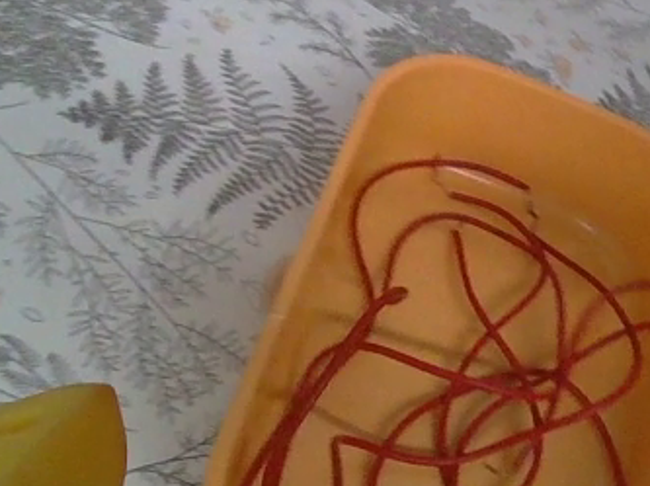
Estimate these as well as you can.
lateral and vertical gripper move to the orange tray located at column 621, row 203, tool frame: Right by 11 centimetres / down by 11 centimetres.
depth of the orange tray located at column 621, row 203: 36 centimetres.
